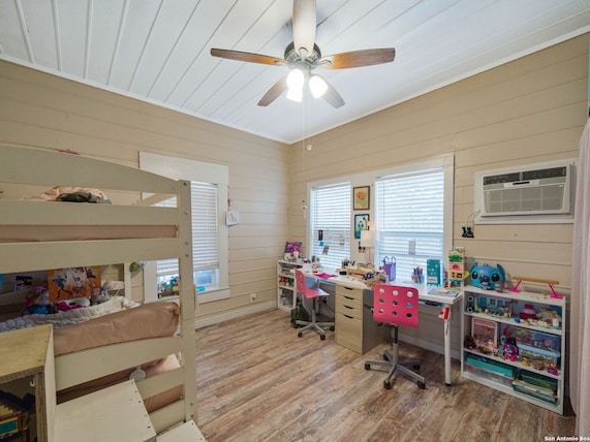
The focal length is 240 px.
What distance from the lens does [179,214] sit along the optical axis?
1.22m

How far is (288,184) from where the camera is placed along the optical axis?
14.3ft

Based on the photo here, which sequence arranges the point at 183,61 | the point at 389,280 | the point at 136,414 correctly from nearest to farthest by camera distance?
the point at 136,414
the point at 183,61
the point at 389,280

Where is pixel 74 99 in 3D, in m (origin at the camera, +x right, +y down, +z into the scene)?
(-2.19, -1.21, 2.52)

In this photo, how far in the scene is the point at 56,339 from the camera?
0.99 m

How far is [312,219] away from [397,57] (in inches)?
95.9

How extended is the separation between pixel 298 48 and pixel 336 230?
2520mm

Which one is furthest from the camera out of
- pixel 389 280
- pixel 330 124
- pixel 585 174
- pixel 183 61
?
pixel 330 124

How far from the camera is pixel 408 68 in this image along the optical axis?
7.53 ft

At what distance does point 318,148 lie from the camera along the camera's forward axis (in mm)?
3868

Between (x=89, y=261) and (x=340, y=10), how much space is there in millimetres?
2079

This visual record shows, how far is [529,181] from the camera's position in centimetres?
200

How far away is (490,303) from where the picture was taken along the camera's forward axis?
216 centimetres

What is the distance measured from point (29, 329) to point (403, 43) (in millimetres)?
2809

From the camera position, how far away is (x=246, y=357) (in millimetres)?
2560

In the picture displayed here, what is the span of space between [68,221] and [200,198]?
245 centimetres

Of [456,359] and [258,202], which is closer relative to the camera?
[456,359]

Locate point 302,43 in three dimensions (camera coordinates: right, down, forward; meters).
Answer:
(0.05, -1.13, 1.56)

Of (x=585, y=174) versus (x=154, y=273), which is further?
(x=154, y=273)

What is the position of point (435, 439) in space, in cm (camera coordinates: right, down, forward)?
(91, 141, 155)

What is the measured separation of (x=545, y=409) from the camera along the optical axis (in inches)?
68.8

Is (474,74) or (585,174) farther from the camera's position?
(474,74)

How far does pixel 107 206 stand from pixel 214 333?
103 inches
